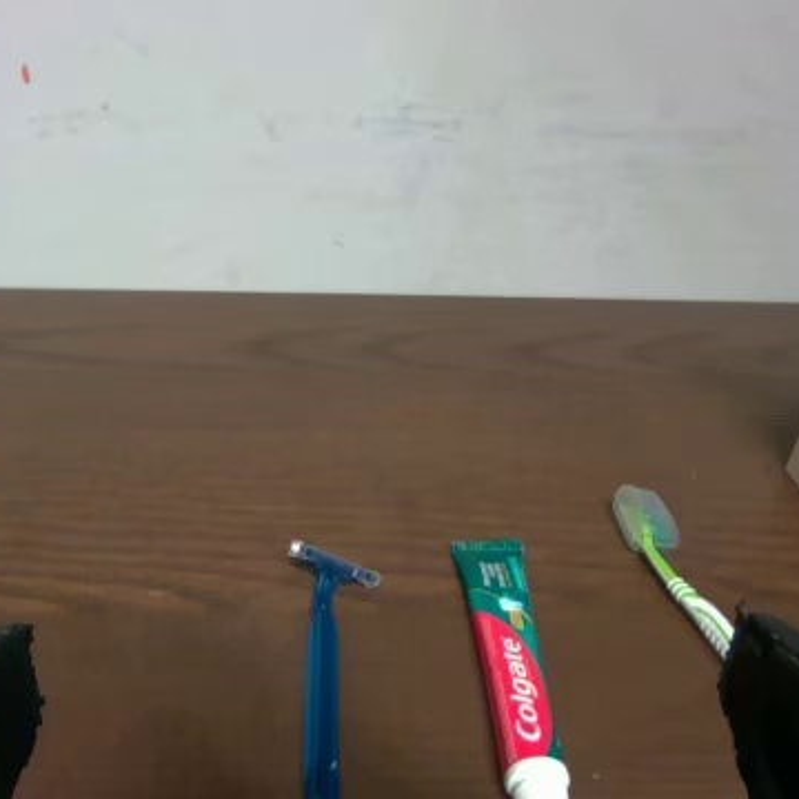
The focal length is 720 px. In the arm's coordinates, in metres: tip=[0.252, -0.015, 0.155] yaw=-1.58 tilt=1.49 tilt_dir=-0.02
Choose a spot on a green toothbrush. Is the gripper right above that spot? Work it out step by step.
Green toothbrush: at (644, 520)
Going straight down, the gripper lands: below the picture
Gap right in the picture ≈ 0.154 m
Gap up in the picture ≈ 0.219 m
Picture right, in the arm's axes = (cos(yaw), sin(yaw)) = (cos(-1.58), sin(-1.58)) = (-0.009, -1.000)
Picture up, in the arm's axes = (-sin(yaw), cos(yaw)) = (1.000, -0.009)
Move = gap right * picture right + gap up * picture up = 0.154 * (-0.009, -1.000) + 0.219 * (1.000, -0.009) = (0.218, -0.156) m
Target = tip + move = (0.252, -0.015) + (0.218, -0.156) = (0.470, -0.171) m
Distance to move = sqrt(0.218^2 + (-0.156)^2) = 0.268 m
Lined up (within 0.02 m)? 0.268 >= 0.02, so no
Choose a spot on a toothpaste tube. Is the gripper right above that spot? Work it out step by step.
Toothpaste tube: at (487, 558)
Going straight down, the gripper lands: below the picture
Gap right in the picture ≈ 0.069 m
Gap up in the picture ≈ 0.191 m
Picture right, in the arm's axes = (cos(yaw), sin(yaw)) = (cos(-1.58), sin(-1.58)) = (-0.009, -1.000)
Picture up, in the arm's axes = (-sin(yaw), cos(yaw)) = (1.000, -0.009)
Move = gap right * picture right + gap up * picture up = 0.069 * (-0.009, -1.000) + 0.191 * (1.000, -0.009) = (0.190, -0.071) m
Target = tip + move = (0.252, -0.015) + (0.190, -0.071) = (0.442, -0.086) m
Distance to move = sqrt(0.190^2 + (-0.071)^2) = 0.203 m
Lined up (within 0.02 m)? 0.203 >= 0.02, so no
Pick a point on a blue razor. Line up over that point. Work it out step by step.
Blue razor: at (340, 573)
Going straight down, the gripper lands: below the picture
Gap right in the picture ≈ 0.001 m
Gap up in the picture ≈ 0.184 m
Picture right, in the arm's axes = (cos(yaw), sin(yaw)) = (cos(-1.58), sin(-1.58)) = (-0.009, -1.000)
Picture up, in the arm's axes = (-sin(yaw), cos(yaw)) = (1.000, -0.009)
Move = gap right * picture right + gap up * picture up = 0.001 * (-0.009, -1.000) + 0.184 * (1.000, -0.009) = (0.184, -0.003) m
Target = tip + move = (0.252, -0.015) + (0.184, -0.003) = (0.436, -0.018) m
Distance to move = sqrt(0.184^2 + (-0.003)^2) = 0.184 m
Lined up to begin with (within 0.02 m)? 0.184 >= 0.02, so no
